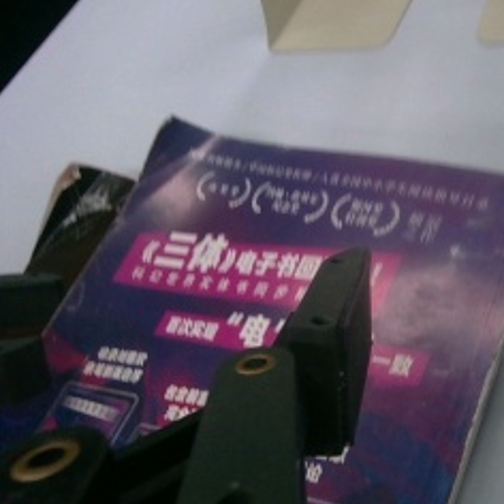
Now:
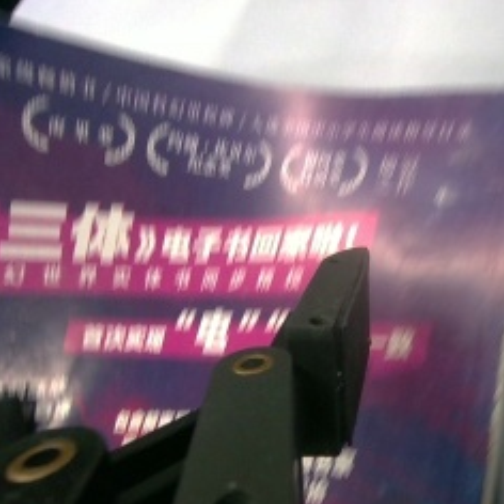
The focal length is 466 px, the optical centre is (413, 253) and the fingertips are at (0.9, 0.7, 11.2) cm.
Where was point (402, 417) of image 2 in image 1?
[391, 423]
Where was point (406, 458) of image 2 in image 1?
[393, 457]
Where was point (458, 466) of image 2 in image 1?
[434, 469]
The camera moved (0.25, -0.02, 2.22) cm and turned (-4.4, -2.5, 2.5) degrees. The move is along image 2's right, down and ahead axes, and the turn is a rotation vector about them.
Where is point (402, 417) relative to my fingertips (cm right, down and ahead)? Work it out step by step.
Same point in image 1: (391, 423)
Lens distortion: small
Without the rotation = (391, 423) rotated by (4.4, 2.5, -2.5) degrees = (418, 384)
Shift in y = 384 − 417 = -33 px
Pixels from centre = 384 − 253 = 131 px
Depth = (focal length × move down − pixels from centre × move ahead) / shift = (466 × (-0.02) − 131 × 2.22) / (-33) = (-9.32 − 290.82) / (-33) = -300.14 / (-33) = 9.1 cm
Right of the camera = (x − centre x) × depth / focal length = (402 − 413) × 9.1 / 466 = -0.2 cm
Down from the camera = (y − centre y) × depth / focal length = (417 − 253) × 9.1 / 466 = 3.2 cm
From the fingertips = (right, down, depth) − fingertips = (-0.2, 3.2, 9.1) − (0.9, 0.7, 11.2) = (-1.1, 2.5, -2.1) cm
Between the fingers? maybe
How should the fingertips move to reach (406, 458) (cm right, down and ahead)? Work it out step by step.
Same point in image 1: (393, 457)
Lens distortion: small
Without the rotation = (393, 457) rotated by (4.4, 2.5, -2.5) degrees = (422, 416)
Shift in y = 416 − 458 = -42 px
Pixels from centre = 416 − 253 = 163 px
Depth = (focal length × move down − pixels from centre × move ahead) / shift = (466 × (-0.02) − 163 × 2.22) / (-42) = (-9.32 − 361.86) / (-42) = -371.18 / (-42) = 8.8 cm
Right of the camera = (x − centre x) × depth / focal length = (406 − 413) × 8.8 / 466 = -0.1 cm
Down from the camera = (y − centre y) × depth / focal length = (458 − 253) × 8.8 / 466 = 3.9 cm
From the fingertips = (right, down, depth) − fingertips = (-0.1, 3.9, 8.8) − (0.9, 0.7, 11.2) = (-1.0, 3.2, -2.4) cm
Between the fingers? no
